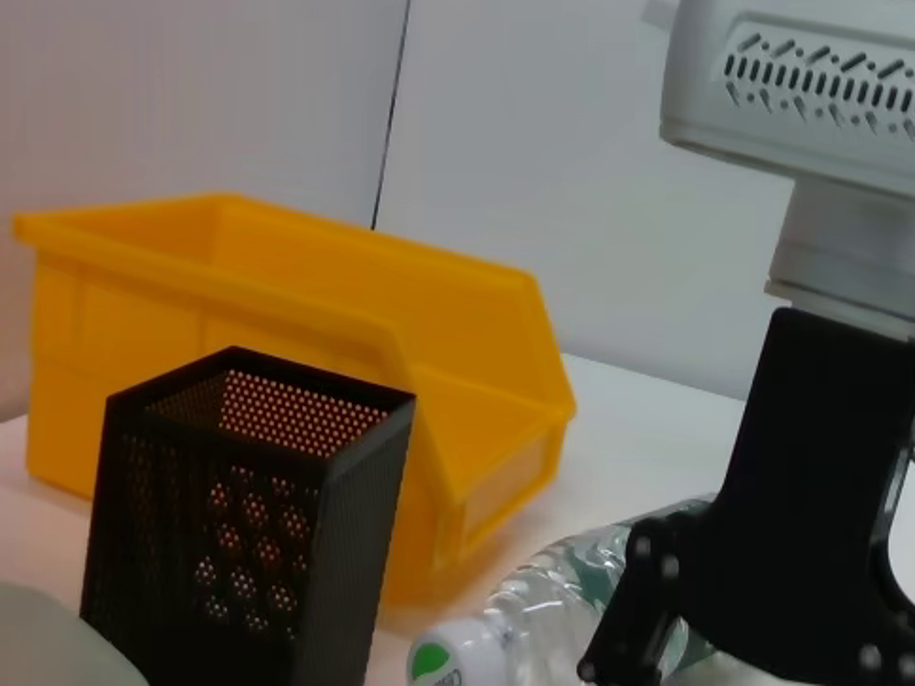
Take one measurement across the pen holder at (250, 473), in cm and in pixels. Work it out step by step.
Actual size: about 9.4 cm
Opposite edges: (94, 500), (385, 548)
Apparent size = sqrt((385 - 94)^2 + (548 - 500)^2) = 295 px
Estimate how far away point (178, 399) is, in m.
0.380
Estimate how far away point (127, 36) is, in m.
0.604
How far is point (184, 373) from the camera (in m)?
0.378
